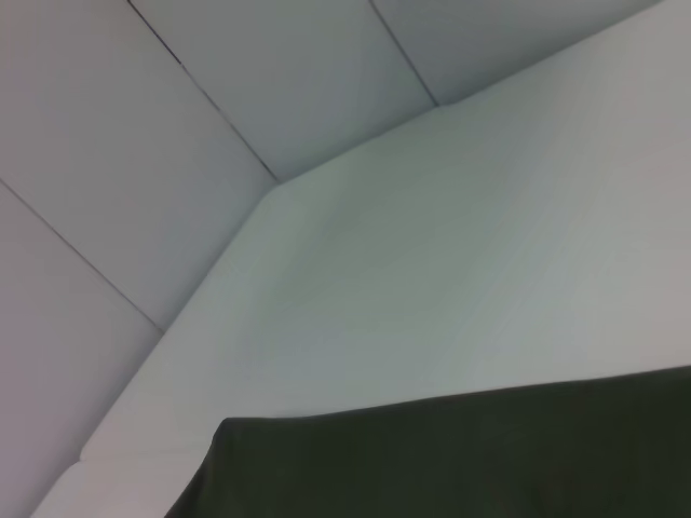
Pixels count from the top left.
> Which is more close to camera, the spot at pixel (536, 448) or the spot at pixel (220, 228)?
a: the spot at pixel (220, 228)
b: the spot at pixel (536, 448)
b
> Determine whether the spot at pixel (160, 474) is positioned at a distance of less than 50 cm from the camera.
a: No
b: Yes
a
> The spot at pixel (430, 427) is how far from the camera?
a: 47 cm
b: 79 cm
a
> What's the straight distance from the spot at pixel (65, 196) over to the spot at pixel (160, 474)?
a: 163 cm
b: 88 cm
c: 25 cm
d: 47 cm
d
